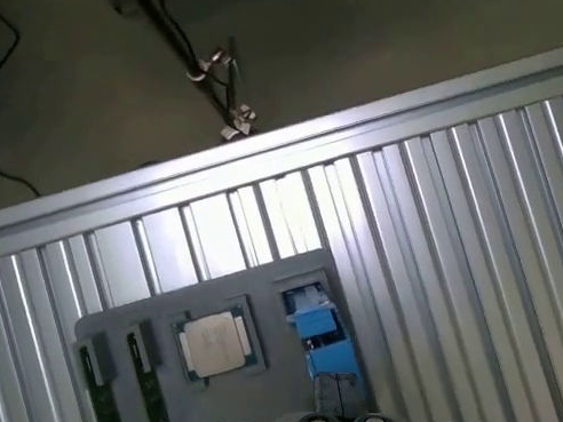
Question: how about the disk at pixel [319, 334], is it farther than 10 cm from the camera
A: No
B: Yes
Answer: B

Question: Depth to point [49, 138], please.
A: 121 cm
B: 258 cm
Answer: A

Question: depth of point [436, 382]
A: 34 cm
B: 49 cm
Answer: A

